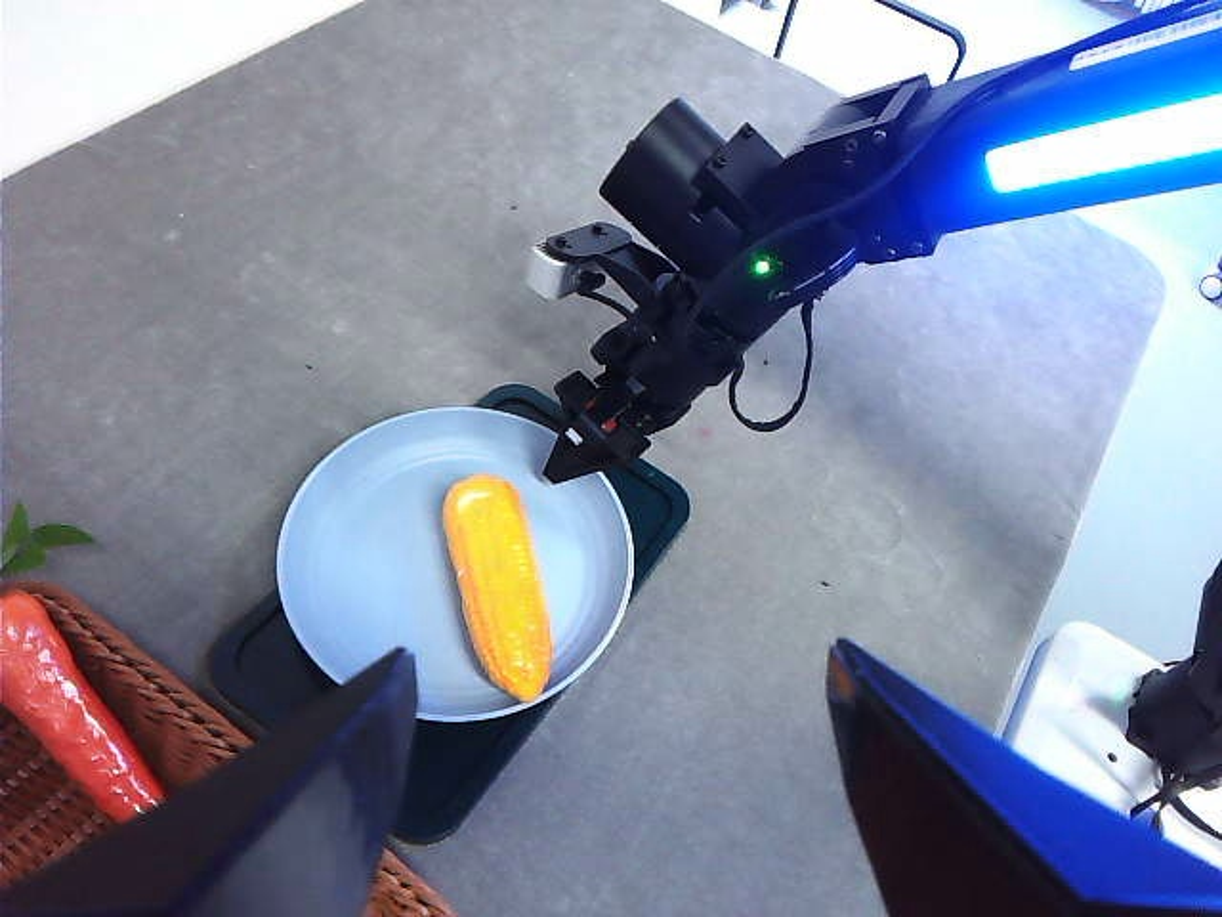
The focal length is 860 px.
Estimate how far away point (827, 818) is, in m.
0.482
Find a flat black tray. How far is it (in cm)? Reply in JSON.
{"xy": [659, 505], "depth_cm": 58.1}
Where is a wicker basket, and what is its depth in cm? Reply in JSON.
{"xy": [58, 805], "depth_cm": 41.2}
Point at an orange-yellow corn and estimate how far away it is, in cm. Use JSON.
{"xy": [499, 583], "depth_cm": 48.5}
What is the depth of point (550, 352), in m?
0.648
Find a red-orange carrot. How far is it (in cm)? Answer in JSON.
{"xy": [67, 690], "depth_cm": 39.5}
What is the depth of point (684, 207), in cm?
40.6
